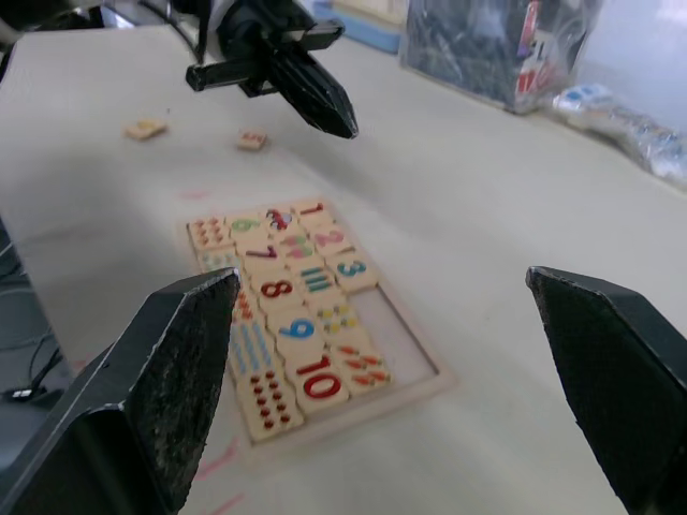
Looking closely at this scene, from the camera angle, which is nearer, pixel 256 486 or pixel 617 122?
pixel 256 486

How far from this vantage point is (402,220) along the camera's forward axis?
1.184ft

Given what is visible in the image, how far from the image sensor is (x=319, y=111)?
267 millimetres

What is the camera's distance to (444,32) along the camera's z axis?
60.3cm

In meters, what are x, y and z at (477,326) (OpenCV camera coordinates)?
(0.090, 0.047, 0.279)

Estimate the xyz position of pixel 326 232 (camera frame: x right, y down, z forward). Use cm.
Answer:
(-1.3, -1.8, 33.2)

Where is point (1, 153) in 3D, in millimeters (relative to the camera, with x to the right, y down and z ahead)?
(-311, -93, 375)

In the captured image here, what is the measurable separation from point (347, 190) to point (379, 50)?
0.476m

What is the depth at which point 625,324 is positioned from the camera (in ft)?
0.225

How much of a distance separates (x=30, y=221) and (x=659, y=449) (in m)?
0.380

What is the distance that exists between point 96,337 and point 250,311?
89mm

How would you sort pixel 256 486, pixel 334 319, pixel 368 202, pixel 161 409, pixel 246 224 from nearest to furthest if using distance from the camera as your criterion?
1. pixel 161 409
2. pixel 256 486
3. pixel 334 319
4. pixel 246 224
5. pixel 368 202

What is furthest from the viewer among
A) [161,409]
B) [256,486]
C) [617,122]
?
[617,122]

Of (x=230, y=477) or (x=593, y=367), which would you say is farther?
(x=230, y=477)

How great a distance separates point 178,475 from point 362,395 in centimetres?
17.1

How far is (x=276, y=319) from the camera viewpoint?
26.1 centimetres

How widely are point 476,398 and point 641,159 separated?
433mm

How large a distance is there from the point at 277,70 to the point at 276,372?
0.192 m

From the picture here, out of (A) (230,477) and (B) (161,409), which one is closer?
(B) (161,409)

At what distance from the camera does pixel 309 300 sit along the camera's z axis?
0.906 ft

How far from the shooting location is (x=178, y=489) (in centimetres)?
6.8

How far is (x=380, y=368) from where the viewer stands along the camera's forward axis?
0.243 meters

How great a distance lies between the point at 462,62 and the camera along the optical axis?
0.601 m
